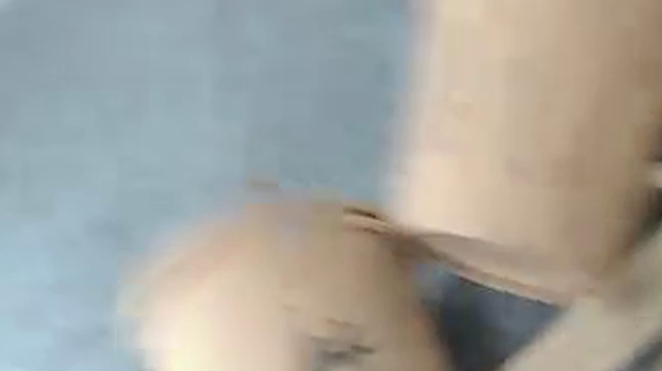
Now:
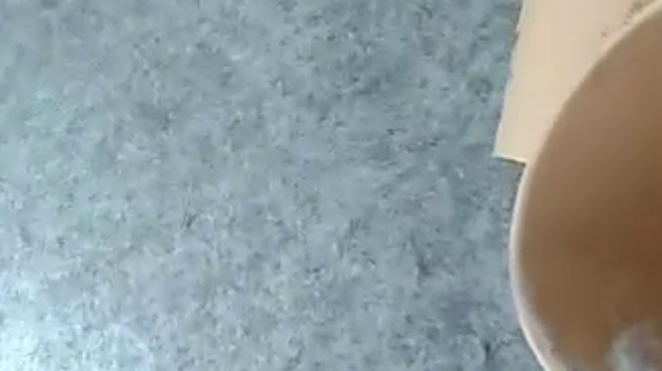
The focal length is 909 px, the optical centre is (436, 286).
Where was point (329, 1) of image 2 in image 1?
[261, 122]
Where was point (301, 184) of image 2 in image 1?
hidden
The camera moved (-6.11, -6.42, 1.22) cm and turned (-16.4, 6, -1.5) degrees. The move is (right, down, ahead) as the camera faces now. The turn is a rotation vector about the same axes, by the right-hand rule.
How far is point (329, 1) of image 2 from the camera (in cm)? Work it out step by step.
In image 1: (261, 122)
Lens distortion: small
Without the rotation = (261, 122) rotated by (16.4, -6, 1.5) degrees = (144, -186)
Parallax in y = -186 - 1 = -187 px
Pixels from centre = -186 - 286 = -472 px
Depth = (focal length · move down - pixels from centre · move ahead) / parallax = (909 · (-6.42) - (-472) · 1.22) / (-187) = (-5835.78 - (-575.84)) / (-187) = -5259.94 / (-187) = 28.1 cm
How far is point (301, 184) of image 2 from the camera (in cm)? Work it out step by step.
In image 1: hidden, so can't triangulate
Depth by eye ≈ 27.6 cm
